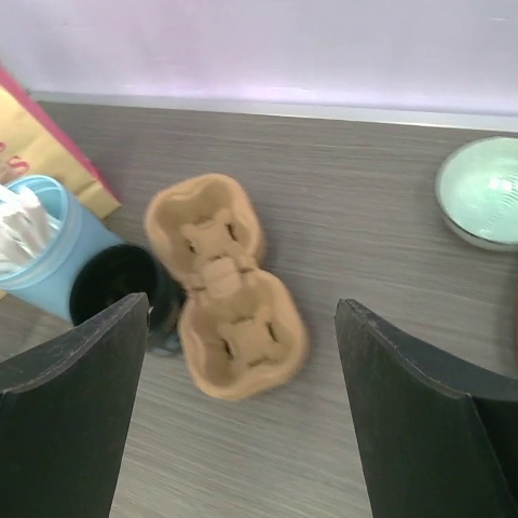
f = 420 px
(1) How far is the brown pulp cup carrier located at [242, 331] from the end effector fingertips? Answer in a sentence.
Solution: Distance is 26.7 cm.
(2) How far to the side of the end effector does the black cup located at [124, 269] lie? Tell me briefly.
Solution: Probably 11.7 cm left.
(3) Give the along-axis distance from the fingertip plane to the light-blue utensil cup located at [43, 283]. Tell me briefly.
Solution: 14.0 cm more.
